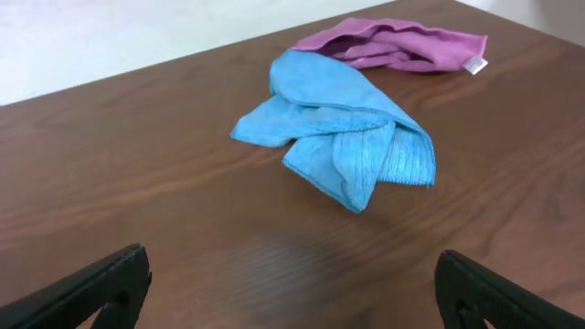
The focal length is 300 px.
Query: where is the purple cloth at pixel (390, 42) relative to the blue cloth at pixel (362, 145) in camera left/right, up/down, forward/back terms? Use inches. Positive means right and down and forward.
Result: 2.7, -6.0, 4.5
Query: Would the purple cloth at pixel (390, 42) be narrow enough for fingers opened to 2 in? (yes/no)
Result: no
